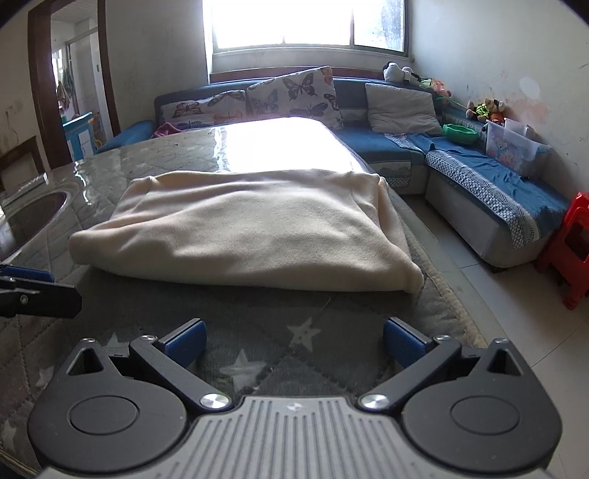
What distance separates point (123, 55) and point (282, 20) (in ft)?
5.01

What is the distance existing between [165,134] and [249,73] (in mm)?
1021

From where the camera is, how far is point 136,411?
1.81 inches

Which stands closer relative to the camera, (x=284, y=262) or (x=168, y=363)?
(x=168, y=363)

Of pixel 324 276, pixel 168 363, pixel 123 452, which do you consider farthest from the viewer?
pixel 324 276

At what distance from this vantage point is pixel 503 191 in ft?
3.31

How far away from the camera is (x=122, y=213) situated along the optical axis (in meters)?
0.22

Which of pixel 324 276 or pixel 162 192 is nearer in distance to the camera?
pixel 324 276

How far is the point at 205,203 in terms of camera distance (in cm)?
22.2

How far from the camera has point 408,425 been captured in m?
0.05

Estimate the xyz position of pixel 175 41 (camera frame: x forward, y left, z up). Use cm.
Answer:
(136.2, 86.7, 153.2)

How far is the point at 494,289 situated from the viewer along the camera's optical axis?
100.3cm

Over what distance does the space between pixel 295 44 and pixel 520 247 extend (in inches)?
100.12

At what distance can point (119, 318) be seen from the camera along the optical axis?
15.7 centimetres

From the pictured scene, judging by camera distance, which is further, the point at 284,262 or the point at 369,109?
the point at 369,109

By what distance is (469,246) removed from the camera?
1236 mm

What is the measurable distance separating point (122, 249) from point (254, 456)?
0.18 metres

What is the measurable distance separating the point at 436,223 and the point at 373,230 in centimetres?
142.7

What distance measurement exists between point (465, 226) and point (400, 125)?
0.92 m

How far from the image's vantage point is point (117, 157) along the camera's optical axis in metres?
0.47

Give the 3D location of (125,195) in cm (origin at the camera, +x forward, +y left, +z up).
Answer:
(24.1, 17.9, 6.2)

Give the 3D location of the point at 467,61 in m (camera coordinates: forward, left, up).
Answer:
(1.479, -1.417, 1.601)

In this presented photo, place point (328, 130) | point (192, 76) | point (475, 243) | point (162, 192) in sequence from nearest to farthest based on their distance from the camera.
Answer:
point (162, 192)
point (328, 130)
point (475, 243)
point (192, 76)
